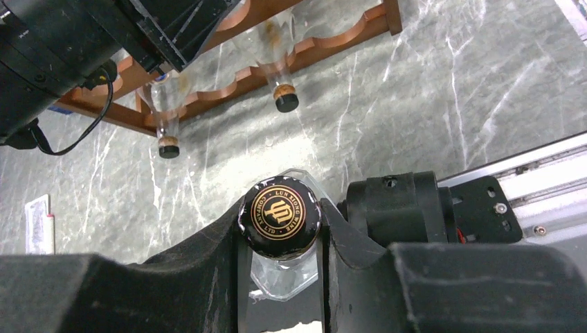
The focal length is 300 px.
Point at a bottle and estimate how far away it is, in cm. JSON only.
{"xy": [164, 93], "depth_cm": 45.9}
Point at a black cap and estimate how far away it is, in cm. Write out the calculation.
Position in the image: (280, 214)
Endpoints: (268, 257), (291, 177)
Apparent span = √((291 − 268)² + (257 − 177)²) = 83 px
Physical span ≈ 3.1 cm
Depth = focal length × physical span / apparent span = 300 × 3.1 / 83 = 11.2 cm
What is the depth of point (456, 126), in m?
0.336
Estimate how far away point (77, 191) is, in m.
0.601
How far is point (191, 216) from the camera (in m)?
0.470
